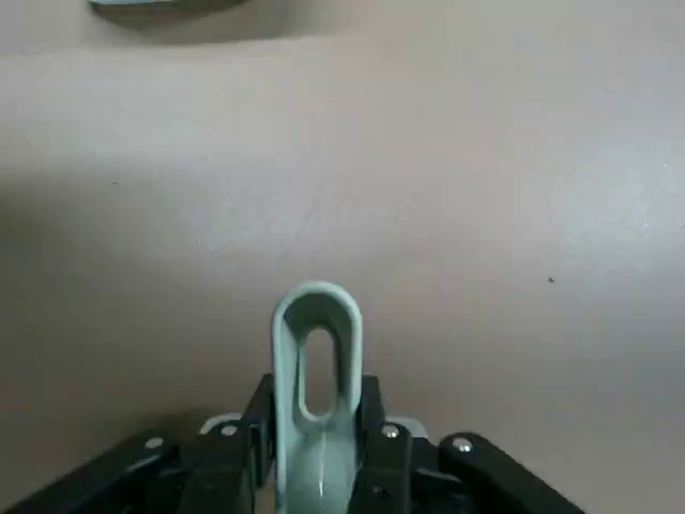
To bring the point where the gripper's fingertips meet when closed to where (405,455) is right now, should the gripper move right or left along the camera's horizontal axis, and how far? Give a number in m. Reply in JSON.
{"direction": "right", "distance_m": 0.023}

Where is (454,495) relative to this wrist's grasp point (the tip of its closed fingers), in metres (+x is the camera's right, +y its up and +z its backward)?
(0.034, -0.003, 0.060)

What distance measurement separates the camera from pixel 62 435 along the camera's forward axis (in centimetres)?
22.1

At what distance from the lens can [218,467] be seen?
0.297ft

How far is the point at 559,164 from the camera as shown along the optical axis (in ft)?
0.886

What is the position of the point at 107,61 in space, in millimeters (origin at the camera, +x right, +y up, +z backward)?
(-167, 142, -291)

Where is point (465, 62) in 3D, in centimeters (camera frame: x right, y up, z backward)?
(8.5, 14.2, -29.2)

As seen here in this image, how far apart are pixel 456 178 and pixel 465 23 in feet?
0.418

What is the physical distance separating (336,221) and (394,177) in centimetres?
4.8

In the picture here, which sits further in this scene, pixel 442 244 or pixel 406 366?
pixel 442 244

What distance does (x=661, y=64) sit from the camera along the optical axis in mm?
292

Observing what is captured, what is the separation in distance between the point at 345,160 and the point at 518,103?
12.7 cm

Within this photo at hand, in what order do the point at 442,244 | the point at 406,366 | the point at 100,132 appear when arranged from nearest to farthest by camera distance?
the point at 406,366, the point at 442,244, the point at 100,132

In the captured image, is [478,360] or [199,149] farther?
[199,149]

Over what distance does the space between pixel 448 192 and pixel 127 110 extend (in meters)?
0.221

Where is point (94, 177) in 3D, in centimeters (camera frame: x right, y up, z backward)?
(-16.1, 5.5, -26.5)

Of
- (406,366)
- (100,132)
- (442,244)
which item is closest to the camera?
(406,366)

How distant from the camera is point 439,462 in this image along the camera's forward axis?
4.05 inches

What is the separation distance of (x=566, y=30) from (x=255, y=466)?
1.140ft

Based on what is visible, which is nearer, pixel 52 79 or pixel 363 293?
pixel 363 293

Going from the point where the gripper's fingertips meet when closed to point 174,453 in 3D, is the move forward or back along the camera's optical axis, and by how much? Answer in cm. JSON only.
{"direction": "back", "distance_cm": 5.0}

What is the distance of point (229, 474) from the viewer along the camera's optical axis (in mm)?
87

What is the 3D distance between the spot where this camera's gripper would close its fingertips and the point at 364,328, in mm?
86

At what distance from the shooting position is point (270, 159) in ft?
0.885

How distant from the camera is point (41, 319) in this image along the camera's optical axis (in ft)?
0.783

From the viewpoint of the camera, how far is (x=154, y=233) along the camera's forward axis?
10.02 inches

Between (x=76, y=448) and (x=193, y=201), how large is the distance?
15.1cm
